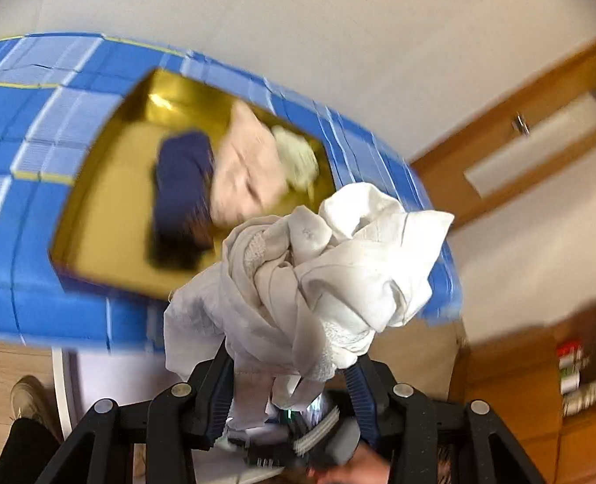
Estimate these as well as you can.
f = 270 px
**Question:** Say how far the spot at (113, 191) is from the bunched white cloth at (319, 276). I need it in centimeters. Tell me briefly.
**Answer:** About 30 cm.

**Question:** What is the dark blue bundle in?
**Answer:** A gold box

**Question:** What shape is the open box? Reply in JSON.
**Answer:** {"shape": "rectangular"}

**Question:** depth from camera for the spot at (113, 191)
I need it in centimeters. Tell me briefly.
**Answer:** Around 26 cm.

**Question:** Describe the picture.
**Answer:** A black gripper holds a bunched white cloth in front of a blue checked surface, where an open gold box contains dark blue, pale pink and whitish fabric bundles.

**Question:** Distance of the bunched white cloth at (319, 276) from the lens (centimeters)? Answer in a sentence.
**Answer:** The bunched white cloth at (319, 276) sits about 8 cm away.

